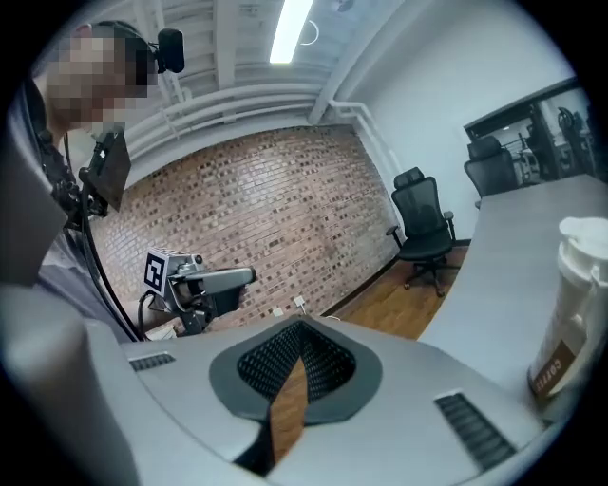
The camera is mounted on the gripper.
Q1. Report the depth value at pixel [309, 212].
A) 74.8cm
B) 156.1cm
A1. B

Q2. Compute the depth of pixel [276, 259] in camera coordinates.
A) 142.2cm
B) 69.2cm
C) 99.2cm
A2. A

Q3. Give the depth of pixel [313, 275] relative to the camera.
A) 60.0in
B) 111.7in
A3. A

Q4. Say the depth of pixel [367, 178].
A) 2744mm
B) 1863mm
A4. B

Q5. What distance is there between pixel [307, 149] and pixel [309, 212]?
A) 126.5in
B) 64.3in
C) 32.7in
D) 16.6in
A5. C

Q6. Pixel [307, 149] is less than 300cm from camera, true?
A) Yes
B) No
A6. A

